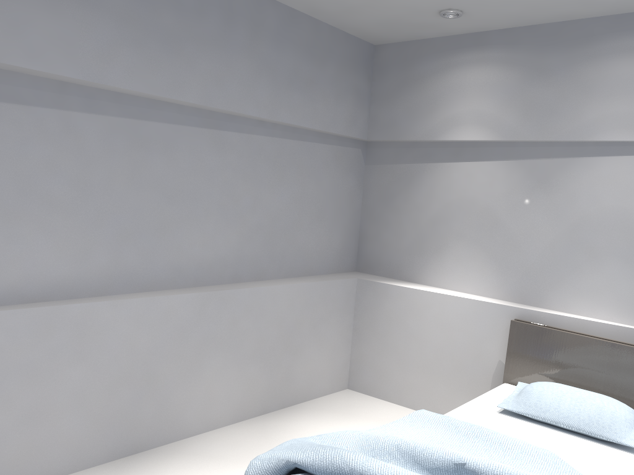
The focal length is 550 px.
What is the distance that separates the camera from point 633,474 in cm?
242

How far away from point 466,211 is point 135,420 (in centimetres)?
260

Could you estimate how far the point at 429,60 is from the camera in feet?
13.4

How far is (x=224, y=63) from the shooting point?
3251 mm

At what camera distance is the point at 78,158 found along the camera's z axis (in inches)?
110

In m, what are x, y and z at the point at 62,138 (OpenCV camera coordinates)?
(-1.27, -0.49, 2.73)

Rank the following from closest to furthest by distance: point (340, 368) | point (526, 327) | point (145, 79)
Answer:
point (145, 79), point (526, 327), point (340, 368)

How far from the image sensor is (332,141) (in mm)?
4254

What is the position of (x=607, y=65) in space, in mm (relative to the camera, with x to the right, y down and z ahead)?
(1754, -1042, 3319)

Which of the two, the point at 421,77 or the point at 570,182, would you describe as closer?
the point at 570,182

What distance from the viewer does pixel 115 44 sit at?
2721 mm

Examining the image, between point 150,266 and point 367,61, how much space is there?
2362 mm

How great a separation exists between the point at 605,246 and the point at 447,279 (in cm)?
110

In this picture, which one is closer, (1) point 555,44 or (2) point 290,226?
(1) point 555,44

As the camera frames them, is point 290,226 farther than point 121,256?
Yes

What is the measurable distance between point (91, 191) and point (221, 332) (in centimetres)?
116

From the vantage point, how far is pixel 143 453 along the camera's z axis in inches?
123

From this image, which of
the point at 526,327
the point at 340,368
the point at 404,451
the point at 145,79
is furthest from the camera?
the point at 340,368

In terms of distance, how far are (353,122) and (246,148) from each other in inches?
41.2

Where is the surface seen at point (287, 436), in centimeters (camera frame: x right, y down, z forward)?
(-19, 126, 347)

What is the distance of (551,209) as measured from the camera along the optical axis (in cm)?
360

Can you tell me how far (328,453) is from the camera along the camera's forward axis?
207cm

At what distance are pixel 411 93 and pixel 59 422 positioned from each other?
126 inches
